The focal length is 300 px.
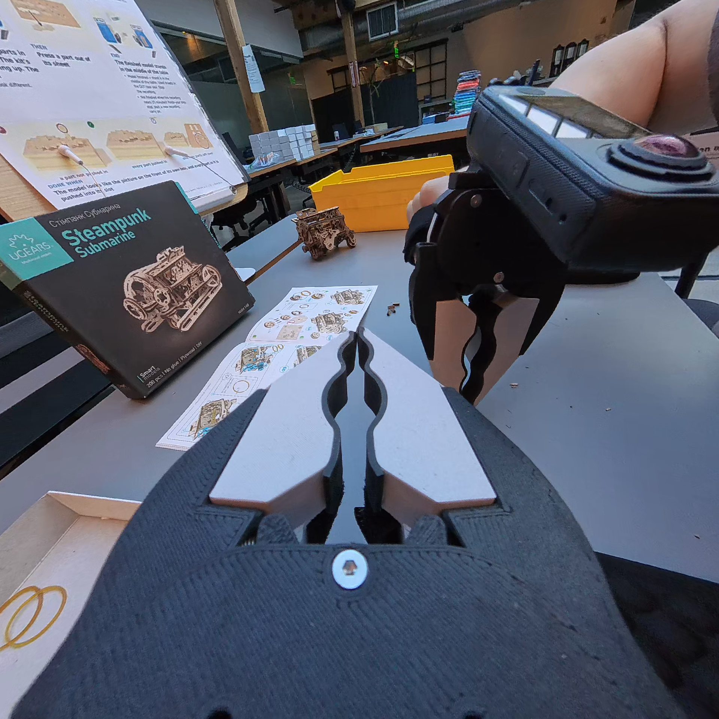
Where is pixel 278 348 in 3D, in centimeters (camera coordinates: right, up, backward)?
(-9.3, 1.3, -34.9)

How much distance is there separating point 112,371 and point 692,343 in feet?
1.76

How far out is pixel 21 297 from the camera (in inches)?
10.20

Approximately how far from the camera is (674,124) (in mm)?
223

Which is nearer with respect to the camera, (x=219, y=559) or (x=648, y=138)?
(x=219, y=559)

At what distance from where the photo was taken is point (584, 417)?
0.744 feet

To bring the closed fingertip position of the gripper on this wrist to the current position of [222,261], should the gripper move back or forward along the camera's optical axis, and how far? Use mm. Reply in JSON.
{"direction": "forward", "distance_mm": 248}

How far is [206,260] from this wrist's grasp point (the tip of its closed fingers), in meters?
0.32

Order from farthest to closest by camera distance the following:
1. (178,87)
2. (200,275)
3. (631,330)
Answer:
(178,87)
(200,275)
(631,330)

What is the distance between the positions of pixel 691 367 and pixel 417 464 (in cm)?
31.6

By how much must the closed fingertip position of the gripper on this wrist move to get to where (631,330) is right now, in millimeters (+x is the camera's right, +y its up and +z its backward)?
(266, 14, -141)

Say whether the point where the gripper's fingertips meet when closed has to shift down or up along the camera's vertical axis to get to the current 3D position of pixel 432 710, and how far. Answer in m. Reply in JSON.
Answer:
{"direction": "down", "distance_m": 0.058}

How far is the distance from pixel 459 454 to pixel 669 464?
213 millimetres

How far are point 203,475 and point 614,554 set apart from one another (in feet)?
0.68

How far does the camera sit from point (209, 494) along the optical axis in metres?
0.07

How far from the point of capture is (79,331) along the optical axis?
26.7 centimetres

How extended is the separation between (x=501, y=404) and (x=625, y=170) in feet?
0.64

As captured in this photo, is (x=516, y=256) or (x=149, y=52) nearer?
(x=516, y=256)

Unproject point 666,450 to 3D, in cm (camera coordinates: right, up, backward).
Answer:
(20.2, -6.0, -19.9)

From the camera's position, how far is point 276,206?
316.8cm

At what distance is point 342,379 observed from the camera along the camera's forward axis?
10.4 centimetres

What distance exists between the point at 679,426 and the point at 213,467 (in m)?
0.29

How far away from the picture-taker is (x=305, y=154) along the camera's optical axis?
3131mm

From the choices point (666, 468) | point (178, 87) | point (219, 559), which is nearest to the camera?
point (219, 559)

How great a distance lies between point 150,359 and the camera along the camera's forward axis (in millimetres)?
315

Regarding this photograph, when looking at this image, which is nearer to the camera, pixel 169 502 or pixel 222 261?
pixel 169 502

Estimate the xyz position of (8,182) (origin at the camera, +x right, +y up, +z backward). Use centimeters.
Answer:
(-33.2, 16.7, -28.5)
